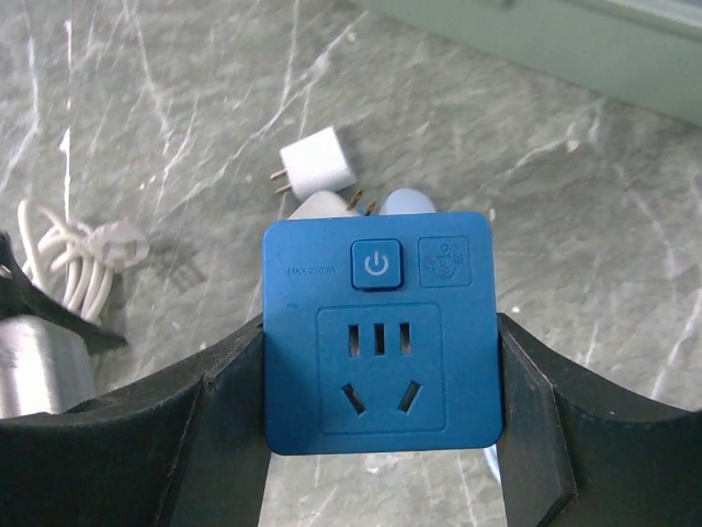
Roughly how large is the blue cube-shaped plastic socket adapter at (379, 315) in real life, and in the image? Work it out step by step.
Physical size ≈ 5.6 cm
Opposite edges: (375, 217), (385, 450)
Size in the image = √((385 − 375)² + (450 − 217)²) = 233 px
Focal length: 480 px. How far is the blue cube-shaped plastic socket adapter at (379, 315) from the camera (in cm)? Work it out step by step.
Distance from the camera = focal length × physical size ÷ size in the image = 480 × 5.6 ÷ 233 = 11.5 cm
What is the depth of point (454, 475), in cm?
30.0
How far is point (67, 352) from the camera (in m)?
0.137
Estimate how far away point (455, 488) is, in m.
0.298
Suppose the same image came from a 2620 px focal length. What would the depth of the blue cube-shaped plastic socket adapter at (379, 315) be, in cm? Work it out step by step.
Distance from the camera = focal length × physical size ÷ size in the image = 2620 × 5.6 ÷ 233 = 63.0 cm
